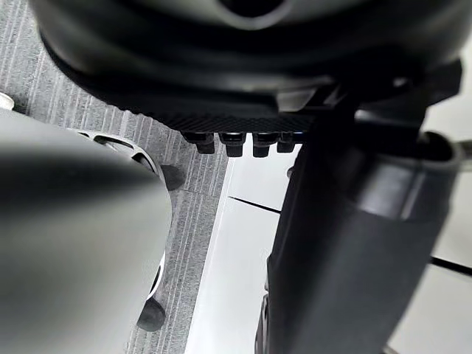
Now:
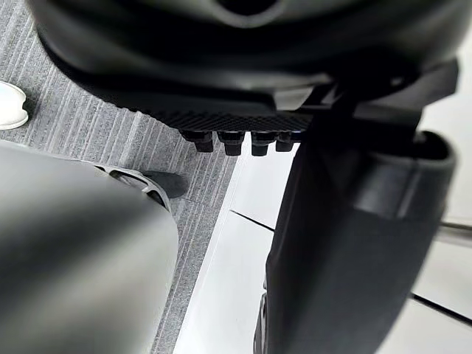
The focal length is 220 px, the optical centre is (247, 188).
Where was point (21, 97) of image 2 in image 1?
[10, 104]
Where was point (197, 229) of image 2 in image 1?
[198, 219]
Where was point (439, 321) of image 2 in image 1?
hidden
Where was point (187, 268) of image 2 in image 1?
[193, 258]
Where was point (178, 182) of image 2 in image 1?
[175, 174]
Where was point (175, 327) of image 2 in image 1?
[187, 316]
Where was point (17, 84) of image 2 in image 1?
[5, 91]
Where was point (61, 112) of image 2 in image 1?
[51, 115]
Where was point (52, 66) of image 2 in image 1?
[36, 69]
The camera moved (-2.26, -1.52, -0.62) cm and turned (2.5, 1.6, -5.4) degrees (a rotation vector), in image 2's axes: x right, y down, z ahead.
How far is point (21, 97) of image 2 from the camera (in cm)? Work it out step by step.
Same point in image 1: (10, 104)
Lens distortion: too large to triangulate
Estimated depth ≈ 49.6 cm
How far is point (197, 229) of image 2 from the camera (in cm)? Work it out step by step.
Same point in image 1: (198, 219)
Lens distortion: small
With the camera's turn undone = (198, 219) rotated by (-2.5, -1.6, 5.4) degrees = (188, 224)
Parallax in x = 188 − 197 = -9 px, too small to triangulate
Estimated depth ≈ 62.8 cm
